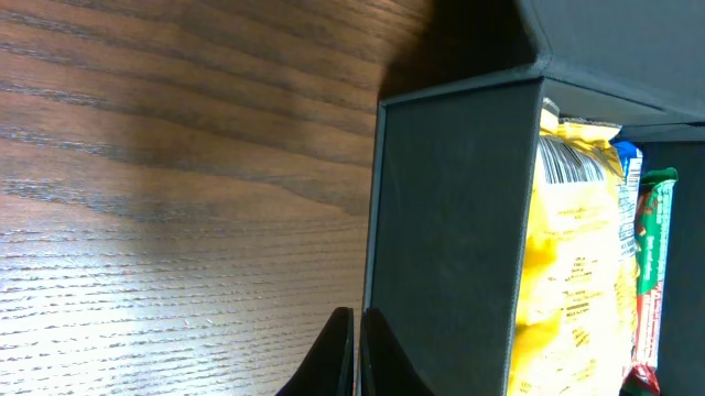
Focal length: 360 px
Query: depth from camera for pixel <231, 135>
Result: roughly 13.8cm
Query: depth from camera for pixel <210, 272>
Result: roughly 14.1cm
Query: depth from camera for pixel <154, 208>
Result: roughly 12.9cm
Query: depth from camera for pixel <411, 134>
Result: roughly 14.9cm
Query: depth from camera for pixel <443, 250>
Result: roughly 13.2cm
Query: depth from camera for pixel <357, 175>
Result: roughly 16.6cm
Query: Estimate depth: pixel <292, 210>.
Result: roughly 15.3cm
